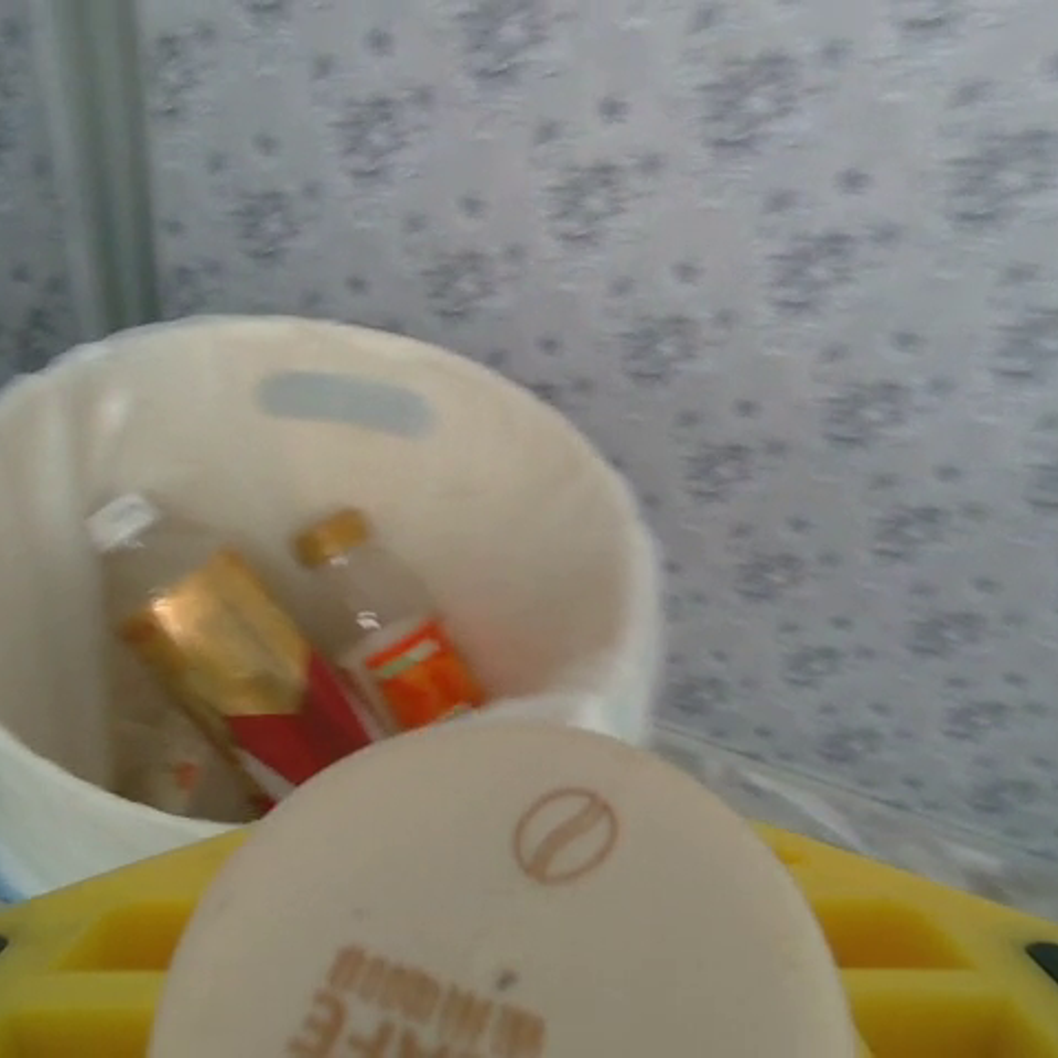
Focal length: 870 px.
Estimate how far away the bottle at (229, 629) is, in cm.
41.0
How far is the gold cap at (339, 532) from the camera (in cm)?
47.5
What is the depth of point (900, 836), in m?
0.624
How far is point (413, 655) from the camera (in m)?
0.466
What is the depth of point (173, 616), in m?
0.388
